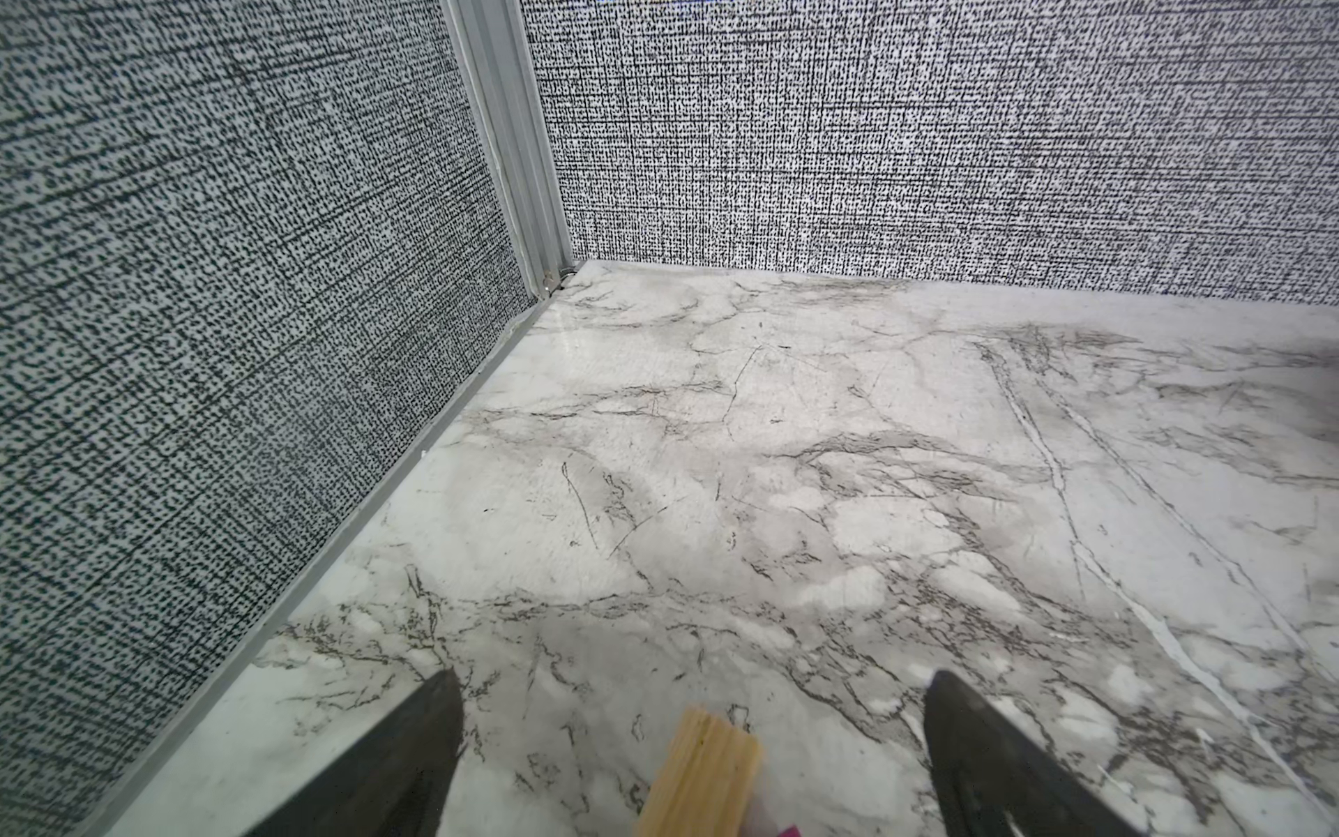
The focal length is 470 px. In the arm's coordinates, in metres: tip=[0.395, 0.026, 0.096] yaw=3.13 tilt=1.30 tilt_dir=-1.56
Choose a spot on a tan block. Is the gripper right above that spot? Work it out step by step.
Tan block: at (699, 771)
Where the gripper would land: (697, 803)
Offset right in the image ≈ 0.002 m
Offset up in the image ≈ 0.008 m
Image right, in the arm's axes = (cos(yaw), sin(yaw)) = (cos(3.13), sin(3.13)) = (-1.000, 0.012)
Image up, in the arm's axes = (-sin(yaw), cos(yaw)) = (-0.012, -1.000)
Move = offset right × image right + offset up × image up = 0.002 × (-1.000, 0.012) + 0.008 × (-0.012, -1.000) = (-0.002, -0.008) m
Target = tip + move = (0.395, 0.026) + (-0.002, -0.008) = (0.393, 0.018) m
Length of the move = √((-0.002)² + (-0.008)²) = 0.008 m
Lined up (within 0.02 m)? 0.008 < 0.02, so yes
